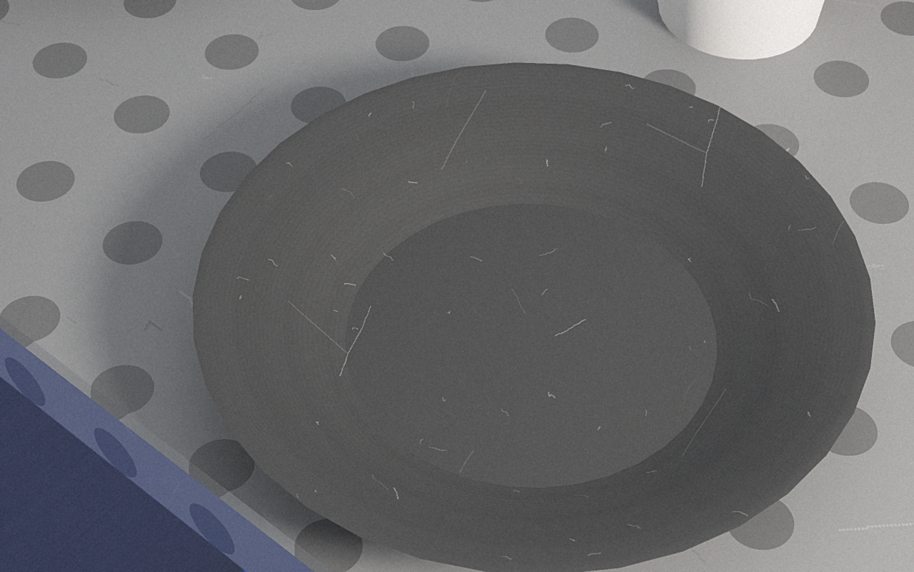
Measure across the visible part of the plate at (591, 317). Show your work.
Real size ≈ 16.5 cm
Endpoints: (193, 317), (874, 317)
Size in pixels = 874 − 193 = 681 px
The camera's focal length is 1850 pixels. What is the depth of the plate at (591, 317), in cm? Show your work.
Distance = focal length × real size / size in pixels = 1850 × 16.5 / 681 = 44.8 cm
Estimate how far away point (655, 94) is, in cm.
50.2
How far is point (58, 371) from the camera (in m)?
0.47
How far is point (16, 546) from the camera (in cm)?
121.0
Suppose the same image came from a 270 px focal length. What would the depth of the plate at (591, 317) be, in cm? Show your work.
Distance = focal length × real size / size in pixels = 270 × 16.5 / 681 = 6.5 cm
